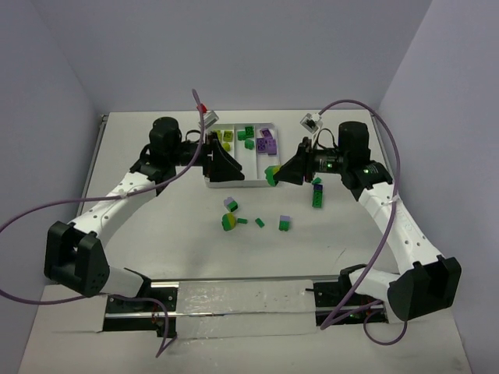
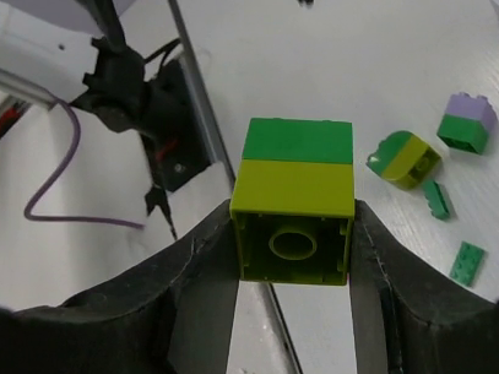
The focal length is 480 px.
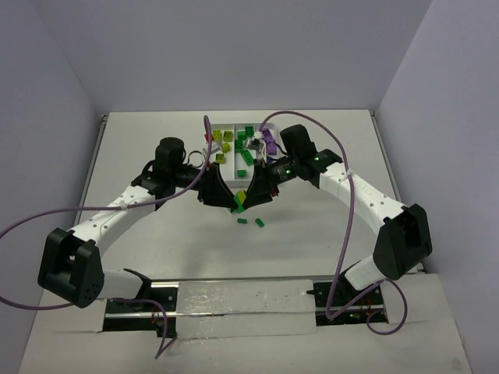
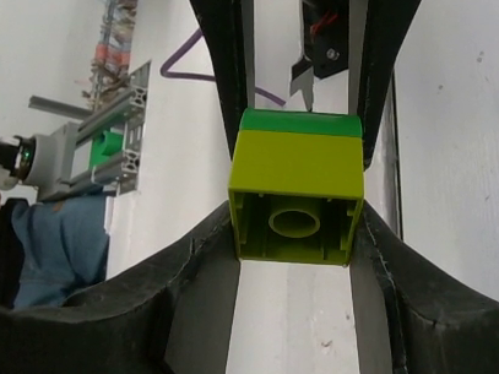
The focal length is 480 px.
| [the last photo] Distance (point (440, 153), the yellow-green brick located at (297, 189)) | 30 cm. |
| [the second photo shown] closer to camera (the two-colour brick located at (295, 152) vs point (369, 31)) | The two-colour brick located at (295, 152). |
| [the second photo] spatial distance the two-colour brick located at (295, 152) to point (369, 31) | 41 cm. |
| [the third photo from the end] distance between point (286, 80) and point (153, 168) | 23 cm. |
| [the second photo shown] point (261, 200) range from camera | 13 cm. |
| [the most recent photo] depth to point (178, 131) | 76 cm. |
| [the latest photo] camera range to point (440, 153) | 38 cm. |
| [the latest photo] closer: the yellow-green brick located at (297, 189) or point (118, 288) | Point (118, 288). |
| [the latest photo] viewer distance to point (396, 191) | 41 cm. |
